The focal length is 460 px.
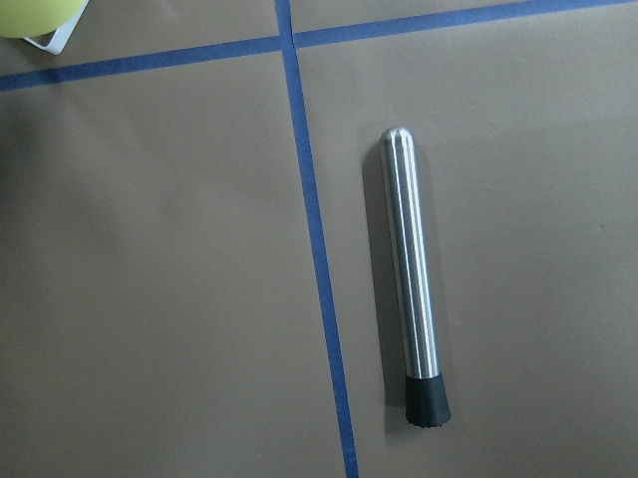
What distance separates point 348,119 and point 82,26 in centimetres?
18.7

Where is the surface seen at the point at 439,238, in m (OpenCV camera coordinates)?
(0.086, -0.002, 0.334)

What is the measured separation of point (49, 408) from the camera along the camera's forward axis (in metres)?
0.336

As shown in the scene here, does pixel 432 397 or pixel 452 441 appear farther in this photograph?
pixel 452 441

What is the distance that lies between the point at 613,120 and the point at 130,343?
380mm

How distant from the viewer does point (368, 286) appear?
336 mm

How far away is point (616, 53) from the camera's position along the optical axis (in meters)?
0.322

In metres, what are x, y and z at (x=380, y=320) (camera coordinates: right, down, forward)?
(0.044, 0.057, 0.339)

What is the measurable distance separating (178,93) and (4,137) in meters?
0.122

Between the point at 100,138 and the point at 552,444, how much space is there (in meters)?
0.402

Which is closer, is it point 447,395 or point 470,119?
point 470,119

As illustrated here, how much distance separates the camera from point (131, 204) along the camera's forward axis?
1.055 feet

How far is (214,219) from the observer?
325mm

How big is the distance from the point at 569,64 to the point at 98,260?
357 mm

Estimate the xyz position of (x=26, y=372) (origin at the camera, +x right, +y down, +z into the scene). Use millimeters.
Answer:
(-211, 95, 332)

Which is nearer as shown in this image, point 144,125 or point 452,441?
point 144,125

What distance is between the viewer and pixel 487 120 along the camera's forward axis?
325mm

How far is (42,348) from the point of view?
33.1cm

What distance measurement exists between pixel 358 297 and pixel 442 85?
160mm

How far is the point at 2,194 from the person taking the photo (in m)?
0.317

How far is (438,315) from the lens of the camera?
0.341 metres
